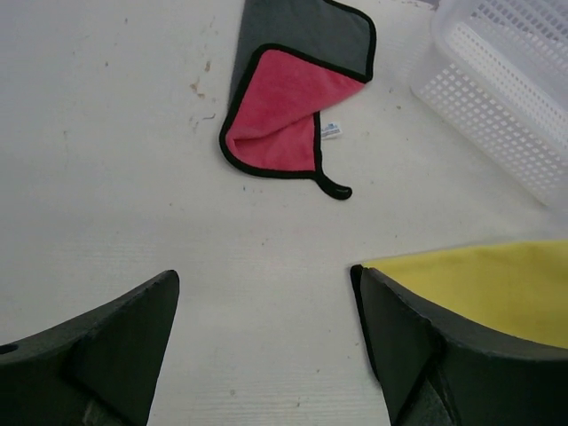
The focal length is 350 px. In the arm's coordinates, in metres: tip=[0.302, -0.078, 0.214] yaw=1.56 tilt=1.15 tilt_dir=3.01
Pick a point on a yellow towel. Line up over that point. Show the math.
Yellow towel: at (509, 287)
Spot straight below the gripper: (222, 298)
Offset right in the picture ≈ 0.354 m
Offset up in the picture ≈ 0.018 m
Picture right, in the arm's axes = (cos(yaw), sin(yaw)) = (cos(1.56), sin(1.56)) = (0.011, 1.000)
Picture up, in the arm's axes = (-sin(yaw), cos(yaw)) = (-1.000, 0.011)
Move = offset right * picture right + offset up * picture up = 0.354 * (0.011, 1.000) + 0.018 * (-1.000, 0.011) = (-0.014, 0.354) m
Target = tip + move = (0.302, -0.078) + (-0.014, 0.354) = (0.288, 0.276) m
Distance to move = sqrt((-0.014)^2 + 0.354^2) = 0.354 m
Lined up to begin with (within 0.02 m)? 0.354 >= 0.02, so no
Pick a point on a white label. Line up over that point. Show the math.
White label: at (332, 130)
Spot straight below the gripper: (222, 298)
Offset right in the picture ≈ 0.121 m
Offset up in the picture ≈ 0.201 m
Picture right, in the arm's axes = (cos(yaw), sin(yaw)) = (cos(1.56), sin(1.56)) = (0.011, 1.000)
Picture up, in the arm's axes = (-sin(yaw), cos(yaw)) = (-1.000, 0.011)
Move = offset right * picture right + offset up * picture up = 0.121 * (0.011, 1.000) + 0.201 * (-1.000, 0.011) = (-0.200, 0.123) m
Target = tip + move = (0.302, -0.078) + (-0.200, 0.123) = (0.102, 0.045) m
Distance to move = sqrt((-0.200)^2 + 0.123^2) = 0.235 m
Lined up to begin with (within 0.02 m)? 0.235 >= 0.02, so no
